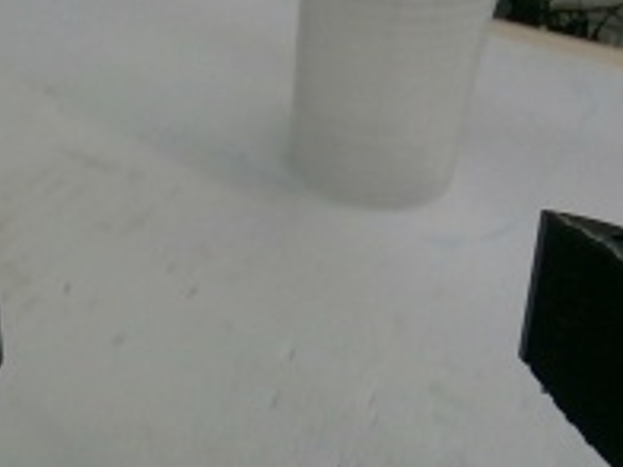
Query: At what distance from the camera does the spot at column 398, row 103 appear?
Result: 257 mm
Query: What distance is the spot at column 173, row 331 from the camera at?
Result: 222 mm
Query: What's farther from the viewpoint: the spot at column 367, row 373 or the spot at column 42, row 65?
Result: The spot at column 42, row 65
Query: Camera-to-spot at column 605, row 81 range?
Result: 389 mm
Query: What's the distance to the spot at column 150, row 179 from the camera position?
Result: 287 mm
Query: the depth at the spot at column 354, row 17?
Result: 243 mm
